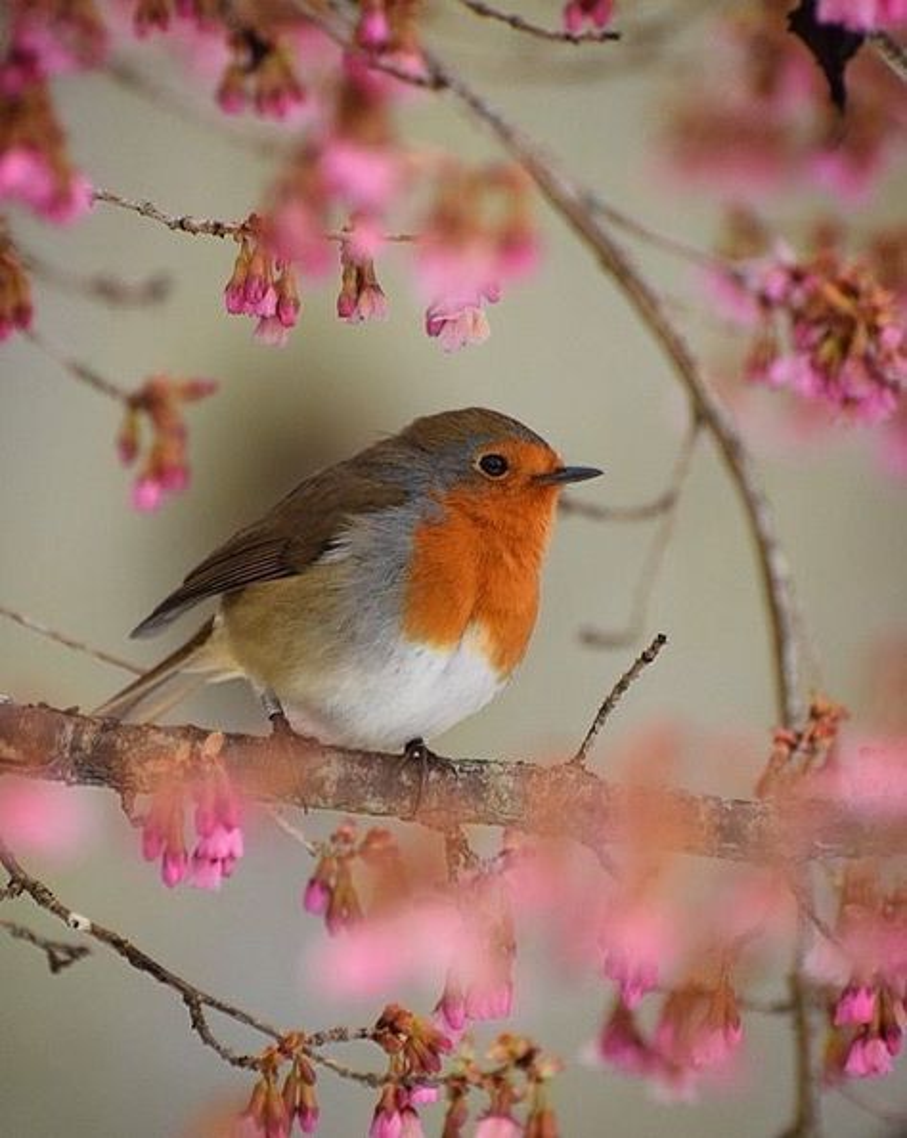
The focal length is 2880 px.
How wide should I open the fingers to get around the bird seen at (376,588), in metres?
0.067 m
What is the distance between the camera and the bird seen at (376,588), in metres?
0.674 m
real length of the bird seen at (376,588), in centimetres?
13.0 cm
